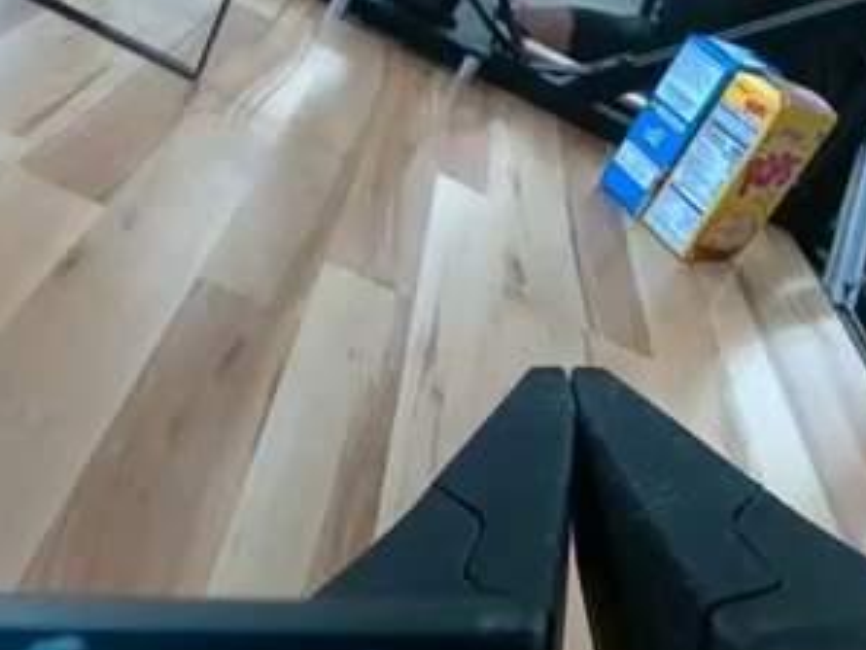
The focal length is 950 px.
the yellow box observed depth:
58.6 centimeters
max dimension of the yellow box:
13.2 centimeters
